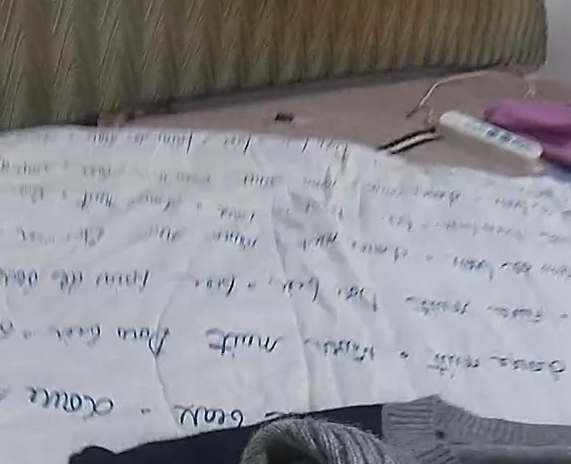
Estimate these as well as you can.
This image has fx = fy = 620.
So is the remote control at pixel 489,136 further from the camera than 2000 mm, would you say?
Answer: No
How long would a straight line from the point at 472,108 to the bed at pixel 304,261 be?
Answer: ~911 mm
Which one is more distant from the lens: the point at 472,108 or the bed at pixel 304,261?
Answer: The point at 472,108
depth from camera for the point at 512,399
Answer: ~341 mm
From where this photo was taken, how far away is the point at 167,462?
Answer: ~259 mm
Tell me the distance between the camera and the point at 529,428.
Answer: ~311 mm
